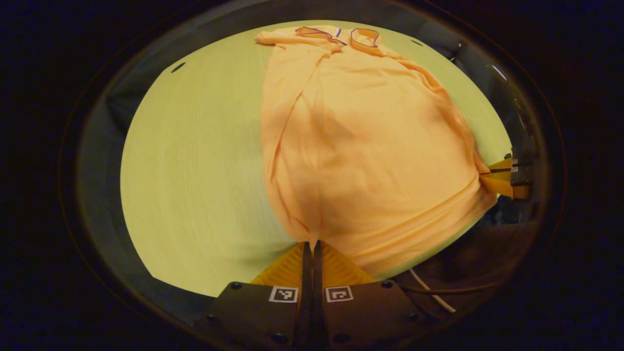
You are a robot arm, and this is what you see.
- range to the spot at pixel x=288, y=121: 0.135 metres
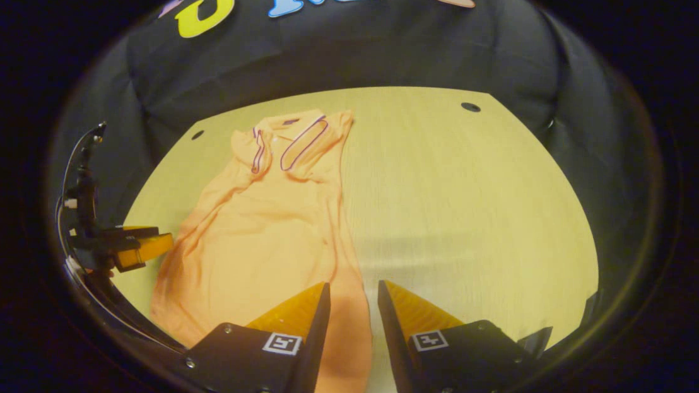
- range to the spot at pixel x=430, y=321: 0.080 metres
